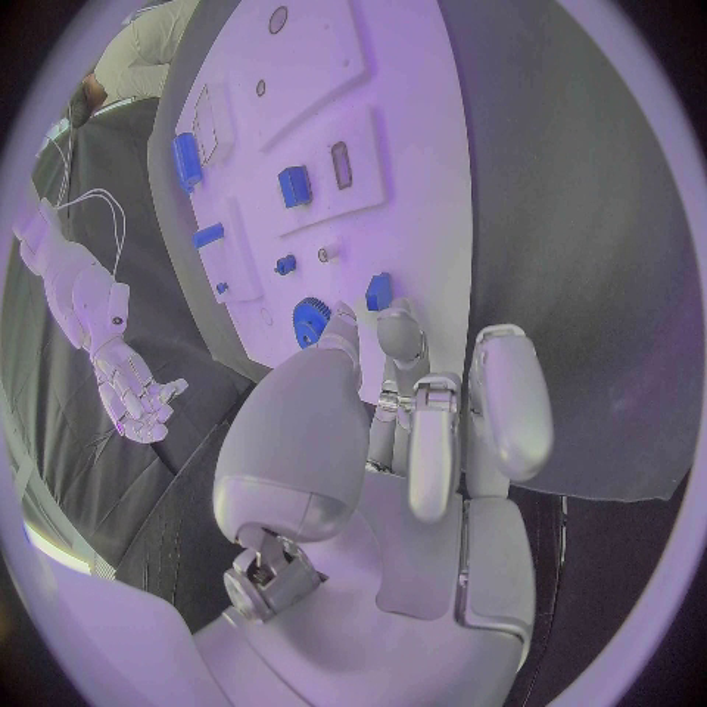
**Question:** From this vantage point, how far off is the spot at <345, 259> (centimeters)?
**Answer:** About 15.0 cm

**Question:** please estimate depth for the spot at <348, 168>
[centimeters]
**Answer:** About 10.5 cm

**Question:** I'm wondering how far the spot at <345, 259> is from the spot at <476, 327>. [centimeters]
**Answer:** About 10.7 cm

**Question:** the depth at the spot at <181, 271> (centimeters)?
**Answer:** About 41.8 cm

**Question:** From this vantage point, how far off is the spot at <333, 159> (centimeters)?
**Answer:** About 10.6 cm

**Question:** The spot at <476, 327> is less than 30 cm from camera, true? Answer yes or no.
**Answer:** Yes

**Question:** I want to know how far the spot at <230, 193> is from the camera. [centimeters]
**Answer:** About 17.7 cm

